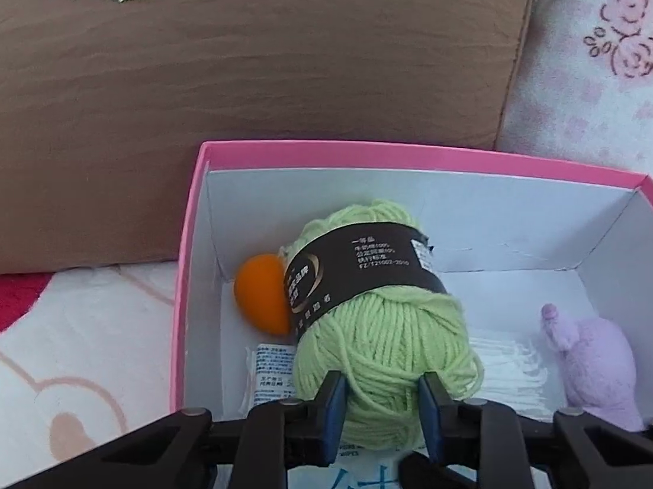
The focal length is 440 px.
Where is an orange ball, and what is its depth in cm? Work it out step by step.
Position in the image: (260, 300)
Edge pixels: (255, 256), (266, 333)
Size in pixels = √((266 − 255)² + (333 − 256)²) = 78 px
True size ≈ 4.4 cm
Distance = focal length × true size / size in pixels = 440 × 4.4 / 78 = 24.8 cm
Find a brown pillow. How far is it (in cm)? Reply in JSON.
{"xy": [56, 120], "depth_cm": 16.9}
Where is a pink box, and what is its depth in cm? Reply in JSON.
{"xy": [523, 233], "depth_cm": 29.1}
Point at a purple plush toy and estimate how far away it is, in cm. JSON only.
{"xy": [596, 356], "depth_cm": 23.9}
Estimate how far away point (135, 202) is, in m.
0.21
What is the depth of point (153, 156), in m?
0.20
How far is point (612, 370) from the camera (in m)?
0.24
